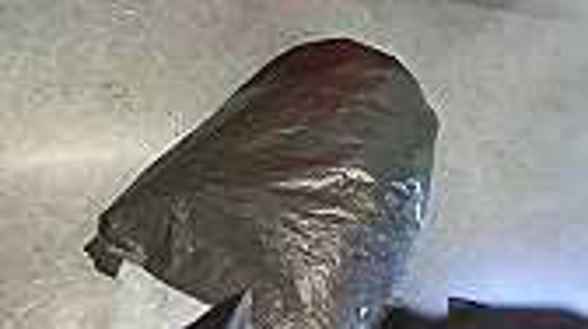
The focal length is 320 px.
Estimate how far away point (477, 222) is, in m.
0.62
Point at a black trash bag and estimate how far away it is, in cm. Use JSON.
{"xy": [271, 211], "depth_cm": 20.9}
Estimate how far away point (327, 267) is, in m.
0.20
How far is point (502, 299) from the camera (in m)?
0.59
